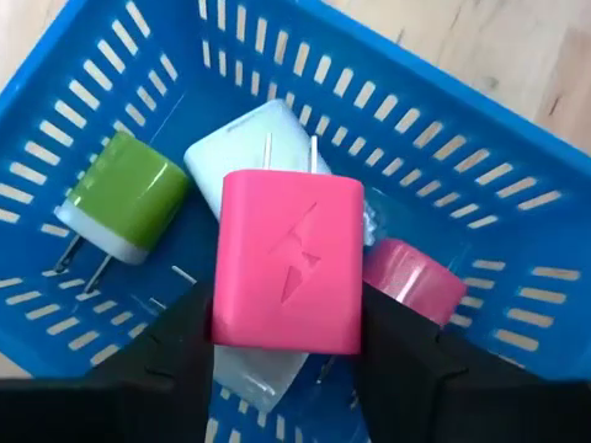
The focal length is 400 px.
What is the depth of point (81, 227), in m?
0.119
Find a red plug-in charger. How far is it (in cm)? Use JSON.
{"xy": [287, 302], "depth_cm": 8.2}
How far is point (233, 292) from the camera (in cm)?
8.2
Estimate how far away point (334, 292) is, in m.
0.082
